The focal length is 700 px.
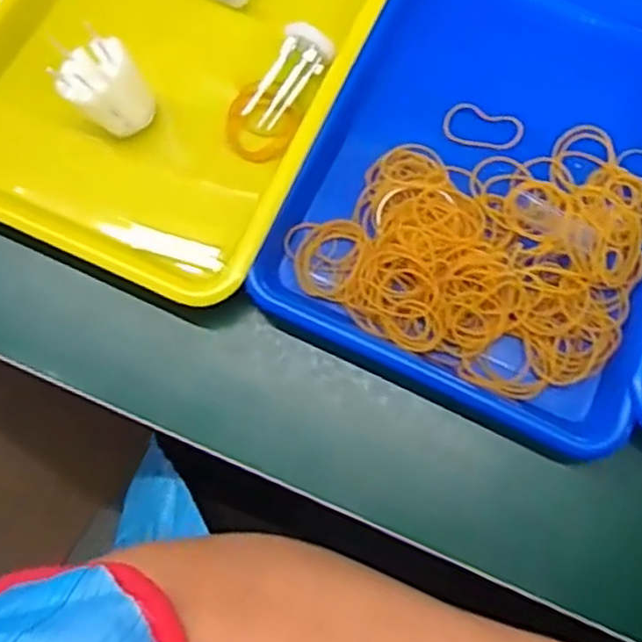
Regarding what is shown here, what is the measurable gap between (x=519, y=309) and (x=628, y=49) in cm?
23.1

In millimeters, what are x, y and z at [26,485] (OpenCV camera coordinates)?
(-336, 175, 886)

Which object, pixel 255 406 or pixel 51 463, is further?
pixel 51 463

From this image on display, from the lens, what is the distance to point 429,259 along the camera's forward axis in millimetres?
427

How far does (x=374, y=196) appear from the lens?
453 mm

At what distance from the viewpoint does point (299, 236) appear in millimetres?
459

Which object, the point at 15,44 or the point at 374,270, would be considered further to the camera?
the point at 15,44

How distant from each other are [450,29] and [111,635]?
0.444 metres

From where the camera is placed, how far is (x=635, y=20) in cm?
48.0

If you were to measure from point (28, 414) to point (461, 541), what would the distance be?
591mm

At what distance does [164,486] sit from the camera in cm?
61.9

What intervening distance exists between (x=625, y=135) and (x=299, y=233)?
26.9cm

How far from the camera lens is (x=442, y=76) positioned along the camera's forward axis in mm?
534

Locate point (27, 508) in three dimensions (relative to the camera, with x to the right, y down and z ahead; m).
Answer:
(-0.338, 0.204, 0.898)

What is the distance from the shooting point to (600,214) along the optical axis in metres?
0.425

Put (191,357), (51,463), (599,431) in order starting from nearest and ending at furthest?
(599,431), (191,357), (51,463)

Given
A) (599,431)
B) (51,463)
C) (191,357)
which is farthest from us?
(51,463)

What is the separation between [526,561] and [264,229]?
0.782 ft

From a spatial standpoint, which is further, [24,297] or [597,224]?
[24,297]

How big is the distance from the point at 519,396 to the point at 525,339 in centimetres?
3.5

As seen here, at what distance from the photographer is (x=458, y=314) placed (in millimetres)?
437

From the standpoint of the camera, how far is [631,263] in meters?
0.445

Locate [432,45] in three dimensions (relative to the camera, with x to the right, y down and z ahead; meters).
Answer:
(0.090, -0.221, 0.520)
